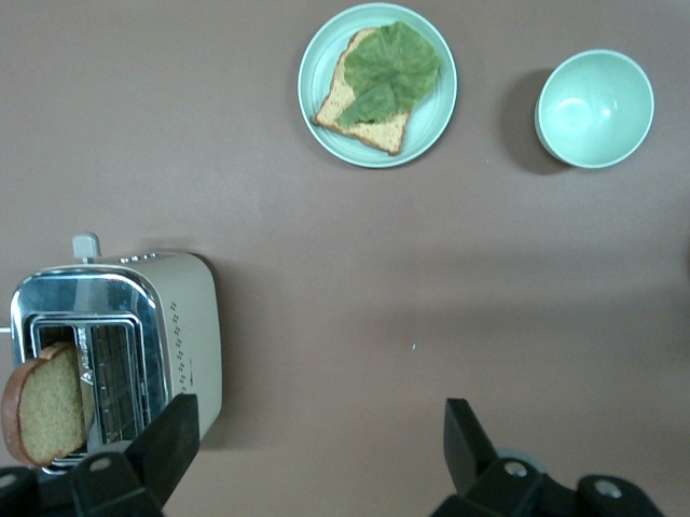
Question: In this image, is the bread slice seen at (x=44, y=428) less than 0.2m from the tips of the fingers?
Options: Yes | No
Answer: No

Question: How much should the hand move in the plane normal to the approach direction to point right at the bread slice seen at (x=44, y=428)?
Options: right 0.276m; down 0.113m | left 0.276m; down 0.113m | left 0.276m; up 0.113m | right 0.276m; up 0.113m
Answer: left 0.276m; down 0.113m

